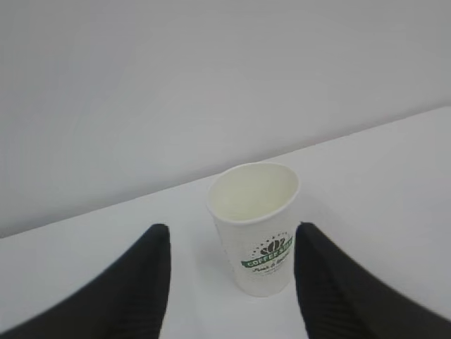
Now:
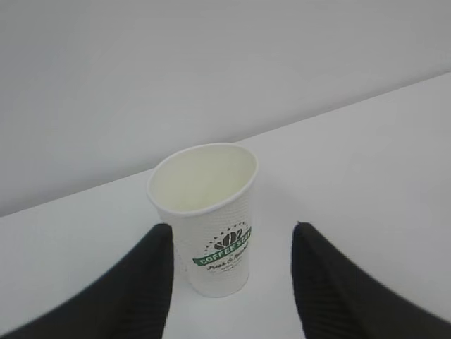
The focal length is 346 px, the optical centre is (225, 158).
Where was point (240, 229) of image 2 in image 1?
[283, 238]
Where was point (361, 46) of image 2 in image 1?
[404, 67]
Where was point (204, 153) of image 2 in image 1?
[253, 170]
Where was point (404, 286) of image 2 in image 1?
[434, 299]
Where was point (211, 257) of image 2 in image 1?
[257, 261]
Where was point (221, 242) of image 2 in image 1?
[266, 248]
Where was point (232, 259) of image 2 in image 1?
[275, 264]
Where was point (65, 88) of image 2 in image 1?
[133, 108]
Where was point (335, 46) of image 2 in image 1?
[378, 68]
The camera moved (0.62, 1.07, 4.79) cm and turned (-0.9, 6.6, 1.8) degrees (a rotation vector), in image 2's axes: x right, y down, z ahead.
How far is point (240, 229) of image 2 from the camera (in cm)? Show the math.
Same point in image 1: (283, 238)
Lens distortion: small
Without the rotation = (283, 238) rotated by (0.9, -6.6, -1.8) degrees = (245, 230)
Parallax in x = 245 - 240 = 5 px, too small to triangulate
Depth by eye ≈ 27.3 cm
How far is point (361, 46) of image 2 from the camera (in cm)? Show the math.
Same point in image 1: (404, 67)
Lens distortion: small
Without the rotation = (404, 67) rotated by (0.9, -6.6, -1.8) degrees = (354, 61)
Parallax in y = 61 - 46 = 15 px
Pixels from centre = 61 - 158 = -97 px
Depth = (focal length × move down - pixels from centre × move ahead) / parallax = (346 × 1.07 - (-97) × 4.79) / 15 = (370.22 - (-464.63)) / 15 = 834.85 / 15 = 55.7 cm
